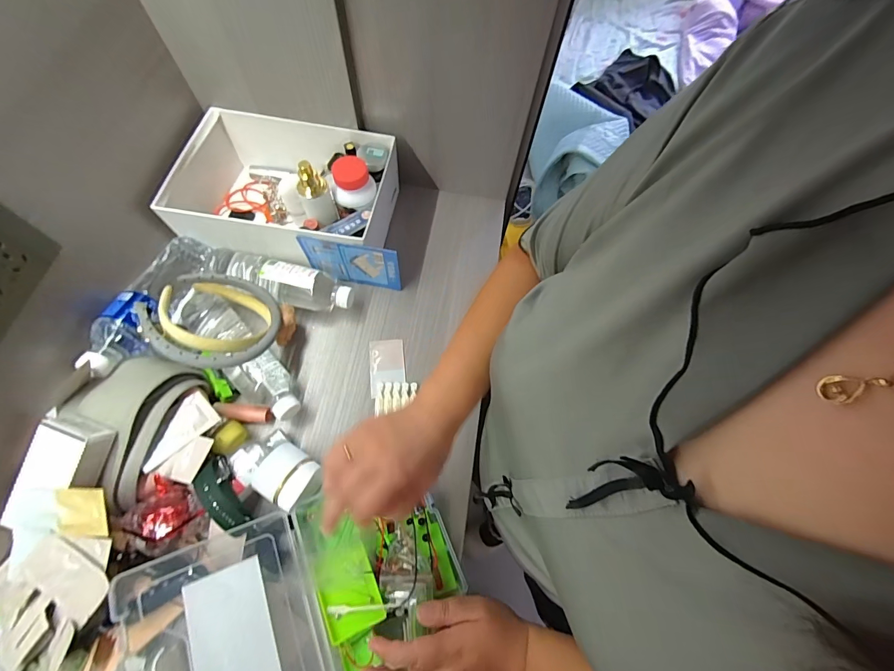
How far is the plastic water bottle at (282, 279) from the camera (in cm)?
56.7
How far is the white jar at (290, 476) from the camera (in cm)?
45.8
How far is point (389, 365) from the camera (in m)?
0.55
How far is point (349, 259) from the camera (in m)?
0.56
